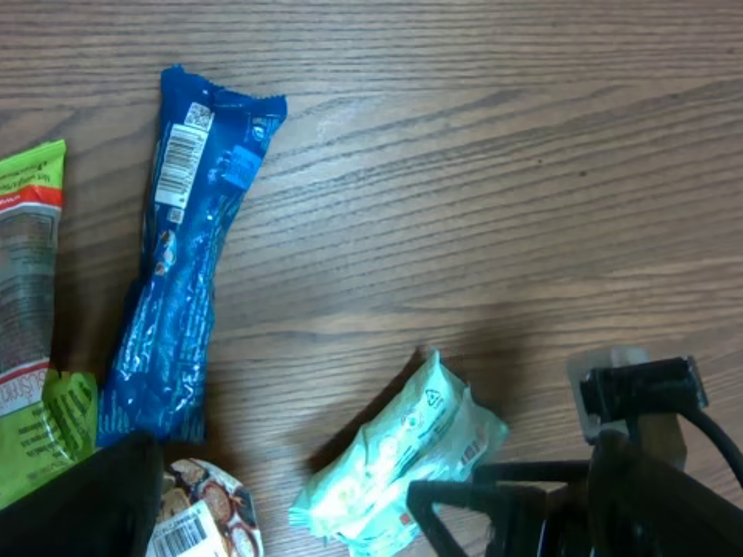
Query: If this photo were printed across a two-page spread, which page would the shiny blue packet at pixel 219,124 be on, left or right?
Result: left
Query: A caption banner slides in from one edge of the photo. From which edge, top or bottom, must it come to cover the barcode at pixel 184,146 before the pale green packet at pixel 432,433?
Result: top
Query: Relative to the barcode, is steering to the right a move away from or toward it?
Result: away from
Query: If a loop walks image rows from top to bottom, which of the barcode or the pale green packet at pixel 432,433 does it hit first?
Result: the barcode
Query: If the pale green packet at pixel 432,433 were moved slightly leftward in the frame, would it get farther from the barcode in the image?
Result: no
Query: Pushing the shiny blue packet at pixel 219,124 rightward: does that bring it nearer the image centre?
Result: yes
